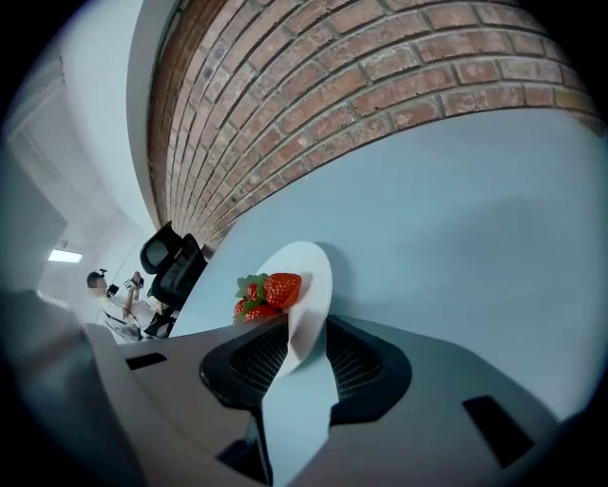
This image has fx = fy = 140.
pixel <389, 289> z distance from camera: 3.5 in
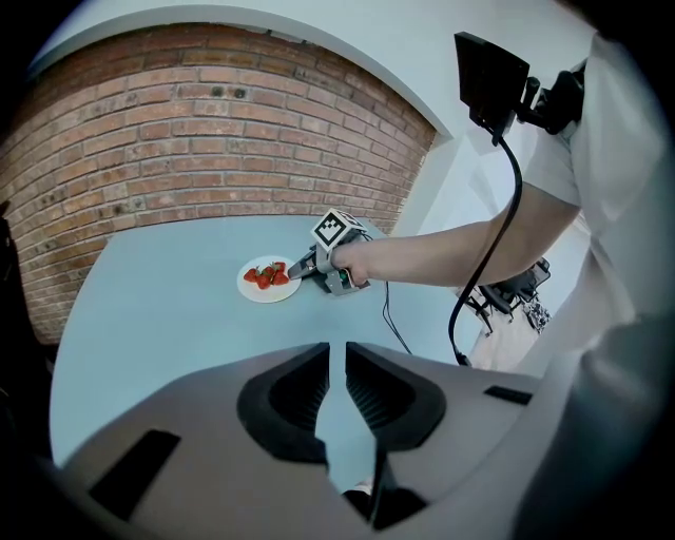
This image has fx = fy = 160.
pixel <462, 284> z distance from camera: 8.4 in
